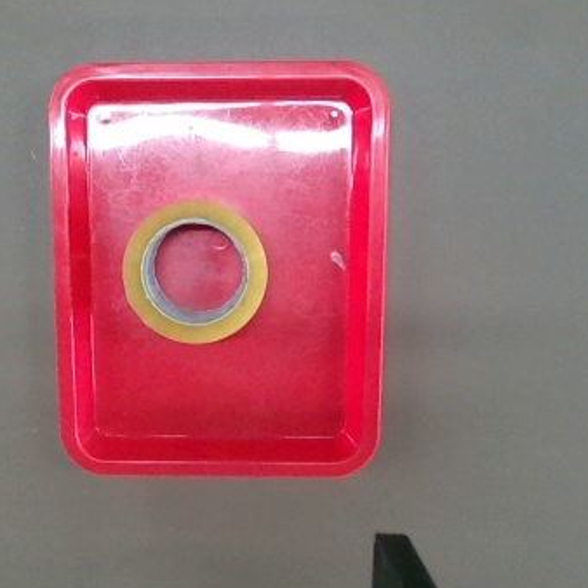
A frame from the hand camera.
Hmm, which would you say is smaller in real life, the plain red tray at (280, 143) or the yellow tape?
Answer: the yellow tape
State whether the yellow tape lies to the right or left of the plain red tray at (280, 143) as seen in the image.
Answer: left
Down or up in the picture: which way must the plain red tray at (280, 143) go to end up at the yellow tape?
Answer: down
